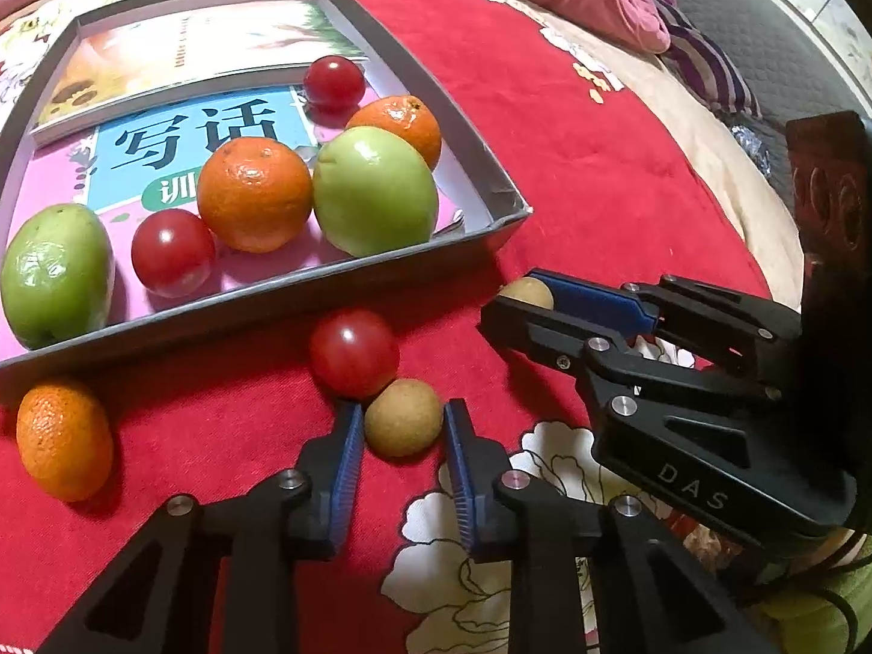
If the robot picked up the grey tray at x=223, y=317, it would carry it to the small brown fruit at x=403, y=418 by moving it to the right in the frame.
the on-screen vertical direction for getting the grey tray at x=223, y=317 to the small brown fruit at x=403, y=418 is down
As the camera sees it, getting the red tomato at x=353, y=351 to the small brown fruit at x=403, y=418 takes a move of 15 mm to the right, 21 mm down and 2 mm forward.
